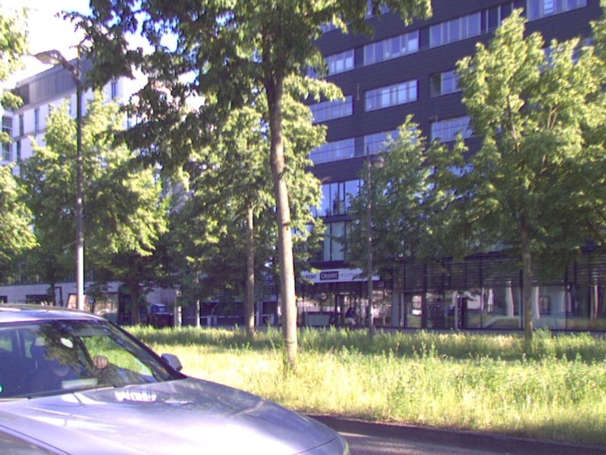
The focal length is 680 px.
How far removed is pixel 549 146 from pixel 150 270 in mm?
30565

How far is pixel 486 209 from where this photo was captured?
1894 centimetres

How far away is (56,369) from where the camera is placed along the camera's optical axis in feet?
15.0

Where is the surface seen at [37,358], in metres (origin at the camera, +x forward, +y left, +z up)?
(4.46, 1.83, -0.87)

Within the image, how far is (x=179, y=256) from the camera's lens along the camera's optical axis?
131 feet

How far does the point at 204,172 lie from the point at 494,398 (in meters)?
18.6

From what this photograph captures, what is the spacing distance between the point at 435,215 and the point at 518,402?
27.8 meters

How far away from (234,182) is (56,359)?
22.5m

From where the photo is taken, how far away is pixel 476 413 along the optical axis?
7.34 metres

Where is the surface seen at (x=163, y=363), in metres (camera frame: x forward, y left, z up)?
(4.60, 0.98, -0.92)

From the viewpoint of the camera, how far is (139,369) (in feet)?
14.4

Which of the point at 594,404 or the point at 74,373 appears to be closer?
the point at 74,373

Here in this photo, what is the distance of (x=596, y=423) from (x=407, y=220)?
26058 millimetres

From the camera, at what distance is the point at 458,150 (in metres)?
19.4

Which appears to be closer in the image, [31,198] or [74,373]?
[74,373]

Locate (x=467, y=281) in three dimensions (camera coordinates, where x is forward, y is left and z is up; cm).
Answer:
(4954, -1157, -382)

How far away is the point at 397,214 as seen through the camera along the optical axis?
31.9 meters

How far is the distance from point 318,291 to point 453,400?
45032mm

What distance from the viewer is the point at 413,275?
164ft

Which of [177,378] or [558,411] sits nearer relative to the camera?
[177,378]

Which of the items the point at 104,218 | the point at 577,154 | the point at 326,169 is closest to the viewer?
the point at 577,154

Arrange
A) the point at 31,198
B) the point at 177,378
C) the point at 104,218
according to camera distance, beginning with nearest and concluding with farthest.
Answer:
the point at 177,378 → the point at 104,218 → the point at 31,198

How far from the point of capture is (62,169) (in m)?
32.0
